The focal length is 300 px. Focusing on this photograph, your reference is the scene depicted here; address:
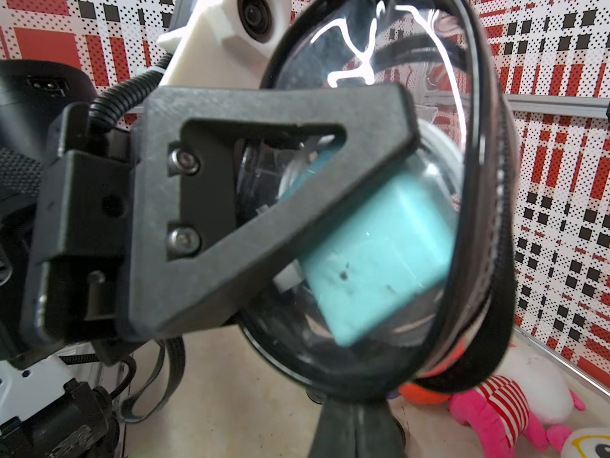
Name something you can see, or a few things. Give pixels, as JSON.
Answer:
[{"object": "teal adapter", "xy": [378, 264]}, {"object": "black oval case", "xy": [496, 245]}]

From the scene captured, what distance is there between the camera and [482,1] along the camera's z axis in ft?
1.94

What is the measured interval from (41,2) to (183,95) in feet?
2.02

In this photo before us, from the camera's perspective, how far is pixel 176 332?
3.45 inches

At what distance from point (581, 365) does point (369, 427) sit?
769mm

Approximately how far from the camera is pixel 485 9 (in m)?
0.59

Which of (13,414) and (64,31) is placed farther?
(64,31)

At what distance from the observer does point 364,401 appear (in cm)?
7.7

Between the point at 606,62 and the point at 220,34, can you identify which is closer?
the point at 220,34

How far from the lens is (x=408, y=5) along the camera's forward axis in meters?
0.08

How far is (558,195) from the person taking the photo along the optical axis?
0.53 m

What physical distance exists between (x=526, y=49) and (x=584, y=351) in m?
0.58

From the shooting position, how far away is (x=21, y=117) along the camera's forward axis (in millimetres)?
148

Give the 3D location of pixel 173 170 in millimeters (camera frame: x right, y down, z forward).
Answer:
(-35, -15, 90)

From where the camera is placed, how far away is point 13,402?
0.35m

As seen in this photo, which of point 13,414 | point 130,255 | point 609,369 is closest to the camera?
point 130,255

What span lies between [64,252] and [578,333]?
31.45 inches

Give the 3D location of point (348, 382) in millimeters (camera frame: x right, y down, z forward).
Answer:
(12, 37, 79)
